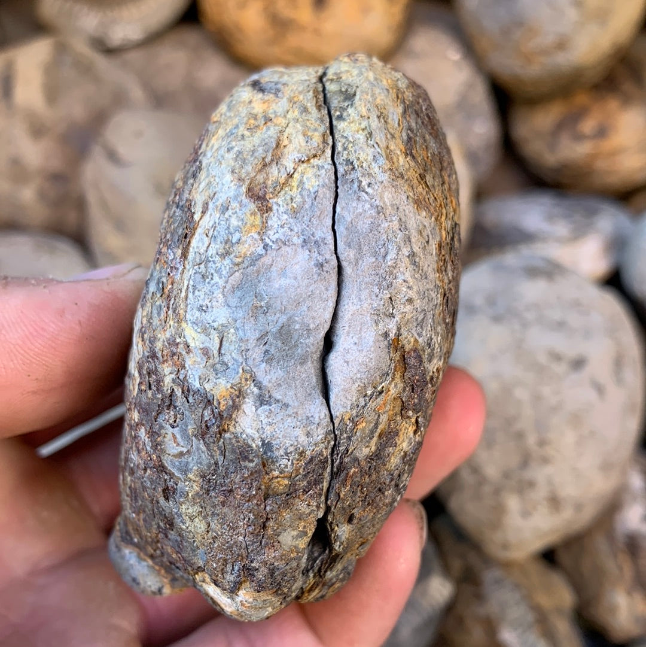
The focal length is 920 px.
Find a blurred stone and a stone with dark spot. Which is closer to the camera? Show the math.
Blurred stone: pixel (555, 229), depth ≈ 23.1 cm
Stone with dark spot: pixel (289, 338), depth ≈ 10.8 cm
Depths: 10.8 < 23.1
Closer: stone with dark spot
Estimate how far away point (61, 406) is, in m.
0.141
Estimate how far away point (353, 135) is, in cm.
11.0
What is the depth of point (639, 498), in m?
0.205
